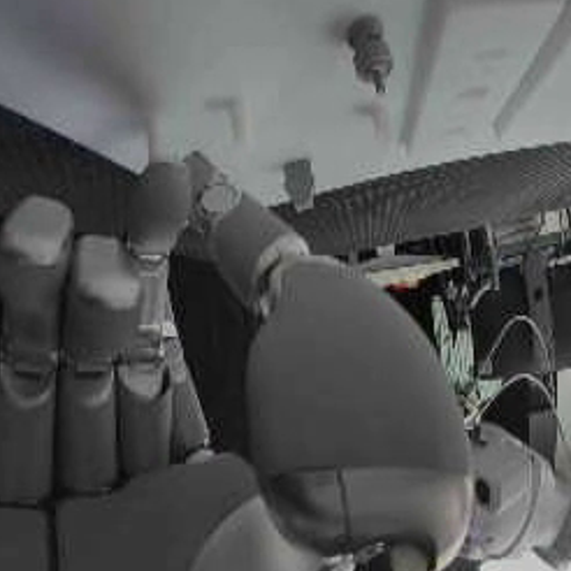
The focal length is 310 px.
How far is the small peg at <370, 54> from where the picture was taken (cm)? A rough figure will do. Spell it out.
ten centimetres
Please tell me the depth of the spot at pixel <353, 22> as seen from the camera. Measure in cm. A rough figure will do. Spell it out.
ten centimetres
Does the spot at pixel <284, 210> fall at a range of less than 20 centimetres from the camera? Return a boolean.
false
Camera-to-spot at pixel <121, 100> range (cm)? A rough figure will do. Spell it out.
eleven centimetres
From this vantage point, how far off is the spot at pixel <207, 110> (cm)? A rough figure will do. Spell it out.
thirteen centimetres
